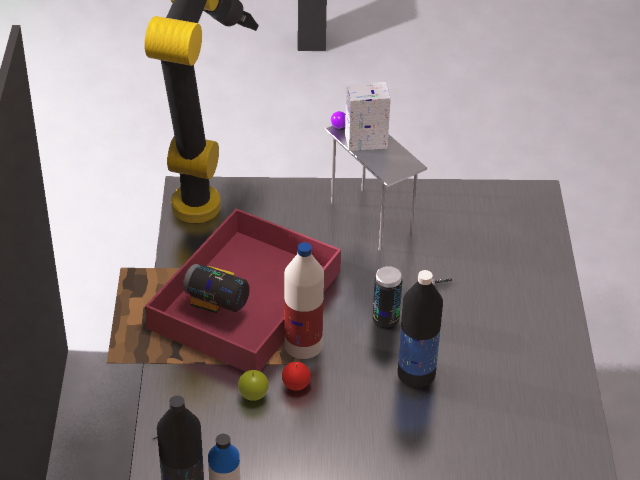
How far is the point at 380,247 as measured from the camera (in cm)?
361.0

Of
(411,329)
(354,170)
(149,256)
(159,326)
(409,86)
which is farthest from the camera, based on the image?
(409,86)

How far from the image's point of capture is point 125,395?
13.634 ft

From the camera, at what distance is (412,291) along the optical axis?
10.266 ft

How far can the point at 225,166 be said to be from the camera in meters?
4.928

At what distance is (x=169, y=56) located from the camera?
3.257 meters

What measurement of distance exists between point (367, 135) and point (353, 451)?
805 mm

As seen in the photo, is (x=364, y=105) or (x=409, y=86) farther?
(x=409, y=86)

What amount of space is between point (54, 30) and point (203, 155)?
2.171 m

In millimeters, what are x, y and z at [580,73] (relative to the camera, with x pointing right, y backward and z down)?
(967, -5362, -618)

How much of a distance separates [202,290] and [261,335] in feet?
0.575

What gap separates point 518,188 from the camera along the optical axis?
380.4 cm

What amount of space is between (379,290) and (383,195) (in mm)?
273

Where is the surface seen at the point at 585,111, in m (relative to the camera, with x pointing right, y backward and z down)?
(0.954, -5.190, -0.462)

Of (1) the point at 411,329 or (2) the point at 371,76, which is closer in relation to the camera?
(1) the point at 411,329

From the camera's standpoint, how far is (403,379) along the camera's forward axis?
3283mm

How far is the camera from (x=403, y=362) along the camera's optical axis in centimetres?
324.9
